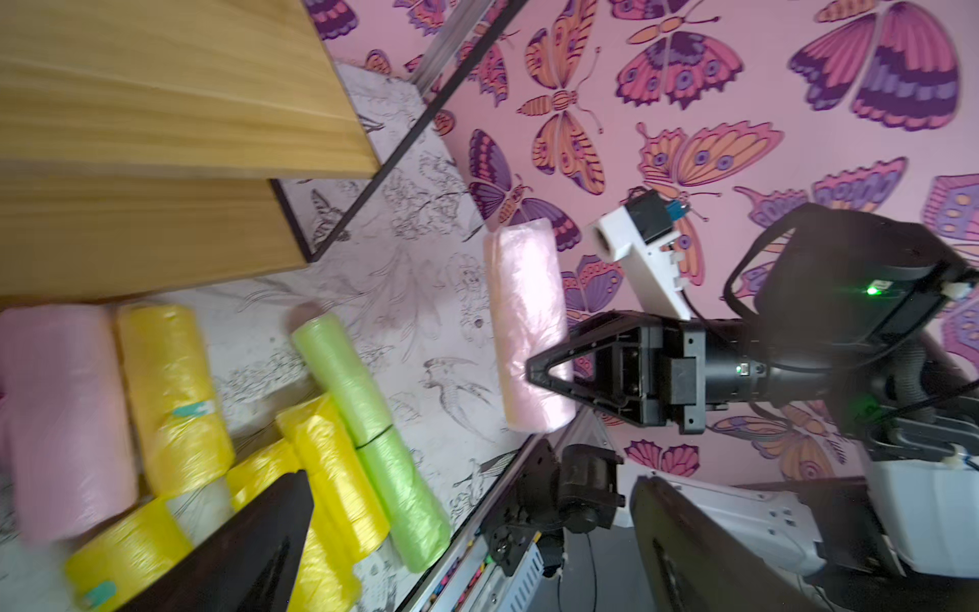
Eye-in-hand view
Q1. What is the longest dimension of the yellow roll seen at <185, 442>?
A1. 13.5 cm or so.

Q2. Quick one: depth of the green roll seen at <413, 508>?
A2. Its depth is about 35.4 cm.

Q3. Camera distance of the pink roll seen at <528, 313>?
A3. Estimated at 22.7 cm.

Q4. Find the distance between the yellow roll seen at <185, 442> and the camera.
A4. That's 25.3 cm.

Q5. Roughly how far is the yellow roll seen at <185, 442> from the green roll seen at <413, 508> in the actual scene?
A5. Just about 20.8 cm.

